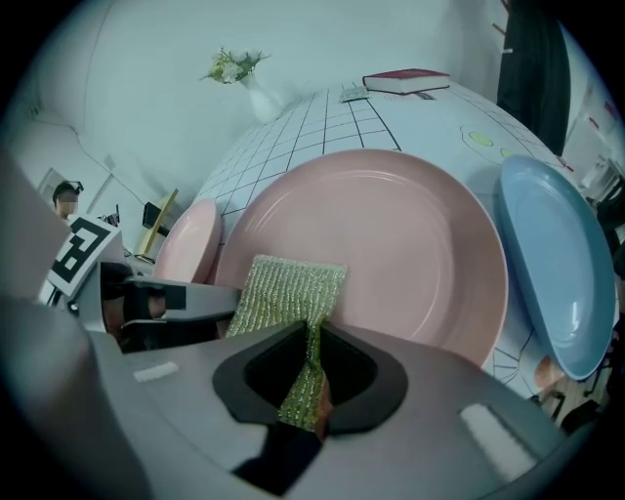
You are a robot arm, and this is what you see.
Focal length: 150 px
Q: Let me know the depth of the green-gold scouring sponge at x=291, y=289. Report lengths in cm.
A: It's 11.8 centimeters away.
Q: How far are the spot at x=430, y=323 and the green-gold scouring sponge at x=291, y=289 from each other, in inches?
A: Close to 4.4 inches.
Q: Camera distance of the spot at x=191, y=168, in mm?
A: It's about 966 millimeters away.
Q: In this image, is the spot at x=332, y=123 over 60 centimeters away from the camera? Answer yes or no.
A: no
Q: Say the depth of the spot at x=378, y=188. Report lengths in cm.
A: About 14.3 centimeters from the camera.
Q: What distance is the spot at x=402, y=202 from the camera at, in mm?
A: It's 129 millimeters away.
